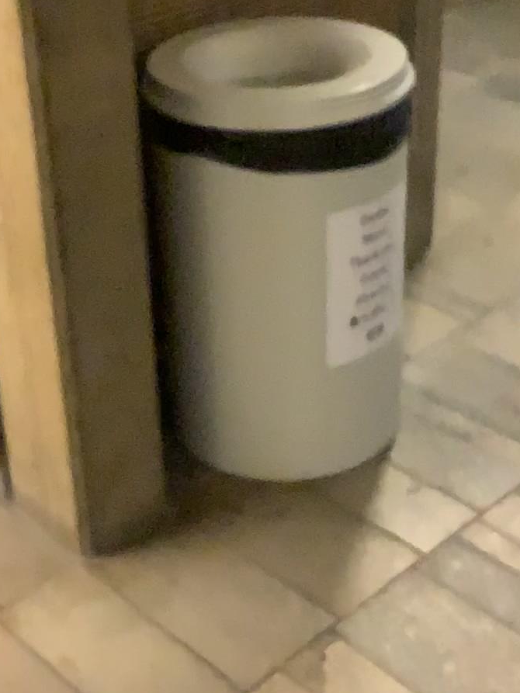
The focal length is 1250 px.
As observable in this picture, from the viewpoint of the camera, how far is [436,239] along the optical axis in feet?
10.2

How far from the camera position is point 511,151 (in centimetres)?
357

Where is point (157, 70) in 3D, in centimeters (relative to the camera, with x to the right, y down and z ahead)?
(-18, -49, 217)

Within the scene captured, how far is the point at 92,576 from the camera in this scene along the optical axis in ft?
6.88

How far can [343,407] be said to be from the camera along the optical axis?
224 centimetres

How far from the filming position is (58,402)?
6.47ft

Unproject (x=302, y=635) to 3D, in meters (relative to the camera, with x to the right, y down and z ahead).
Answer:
(0.06, 0.44, 1.97)

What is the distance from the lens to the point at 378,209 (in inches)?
82.0

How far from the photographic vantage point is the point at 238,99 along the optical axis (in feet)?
6.77

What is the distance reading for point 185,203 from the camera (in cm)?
204

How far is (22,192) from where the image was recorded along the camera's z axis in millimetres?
1808

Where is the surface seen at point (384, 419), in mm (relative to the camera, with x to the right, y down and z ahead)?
(230, 134, 2360)

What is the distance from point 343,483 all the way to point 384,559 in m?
0.22
